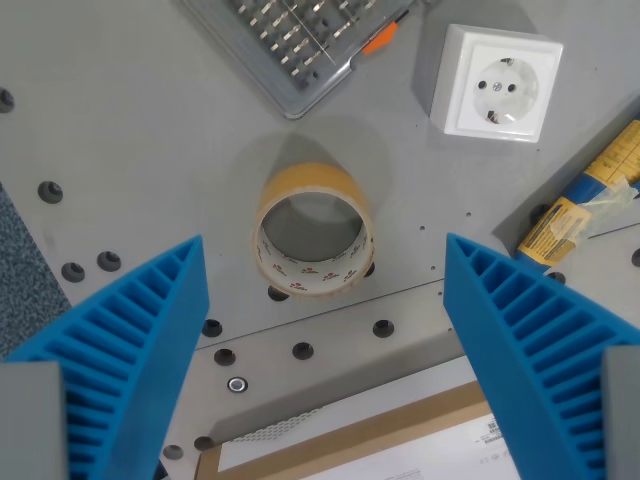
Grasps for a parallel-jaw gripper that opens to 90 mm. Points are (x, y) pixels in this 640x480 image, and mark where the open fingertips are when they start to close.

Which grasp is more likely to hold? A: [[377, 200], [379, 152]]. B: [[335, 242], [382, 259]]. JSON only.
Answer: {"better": "B", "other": "finger_hits_object"}

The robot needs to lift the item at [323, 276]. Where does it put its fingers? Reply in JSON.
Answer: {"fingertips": [[238, 226], [278, 225]]}

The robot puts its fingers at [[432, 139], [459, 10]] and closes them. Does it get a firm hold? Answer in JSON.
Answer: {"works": true}

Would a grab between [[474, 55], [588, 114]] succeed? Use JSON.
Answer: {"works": false, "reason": "finger_hits_object"}

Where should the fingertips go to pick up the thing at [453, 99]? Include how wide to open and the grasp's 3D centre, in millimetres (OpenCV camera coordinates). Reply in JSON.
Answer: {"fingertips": [[422, 80], [560, 80]], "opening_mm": 90, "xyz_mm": [109, -108, 396]}

